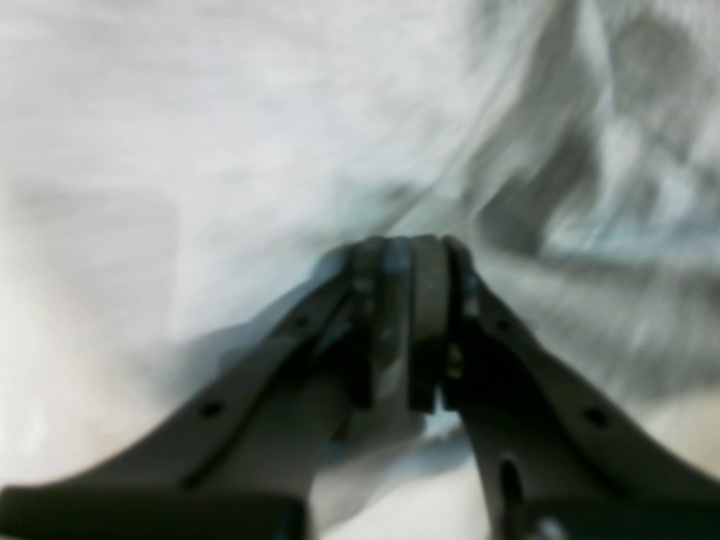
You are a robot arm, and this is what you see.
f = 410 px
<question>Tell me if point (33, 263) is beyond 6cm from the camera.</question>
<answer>yes</answer>
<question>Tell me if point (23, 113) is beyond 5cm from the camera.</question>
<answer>yes</answer>
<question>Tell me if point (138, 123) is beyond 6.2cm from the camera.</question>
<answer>yes</answer>
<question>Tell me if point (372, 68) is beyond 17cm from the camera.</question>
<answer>no</answer>
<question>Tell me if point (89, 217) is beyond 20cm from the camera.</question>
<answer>no</answer>
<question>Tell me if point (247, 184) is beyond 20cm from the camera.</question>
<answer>no</answer>
